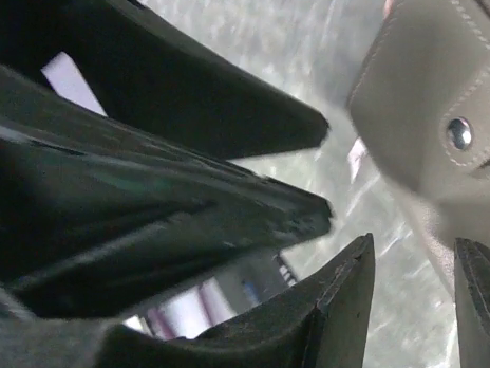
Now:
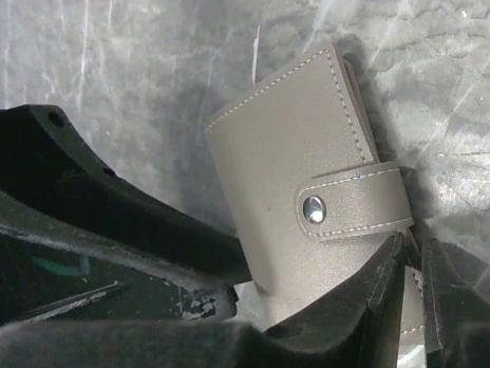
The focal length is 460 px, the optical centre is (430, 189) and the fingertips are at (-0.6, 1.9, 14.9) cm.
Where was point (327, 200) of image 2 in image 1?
[472, 115]
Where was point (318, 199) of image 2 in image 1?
[462, 119]
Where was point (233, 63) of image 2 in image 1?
out of view
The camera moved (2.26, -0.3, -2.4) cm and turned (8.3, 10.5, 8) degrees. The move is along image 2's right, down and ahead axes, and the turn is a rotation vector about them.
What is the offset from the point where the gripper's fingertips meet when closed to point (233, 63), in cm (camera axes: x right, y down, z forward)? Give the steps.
Same point in image 1: out of view, so can't triangulate
Depth by eye ≈ 20.0 cm
Right of the camera = (x − centre x) × depth / focal length = (233 − 430) × 20.0 / 460 = -8.6 cm
Down from the camera = (y − centre y) × depth / focal length = (63 − 189) × 20.0 / 460 = -5.5 cm
Offset = (right, down, depth) − fingertips = (-8.6, -5.5, 20.0) − (-0.6, 1.9, 14.9) = (-8.0, -7.4, 5.1) cm
Is that point where the fingertips would close? no
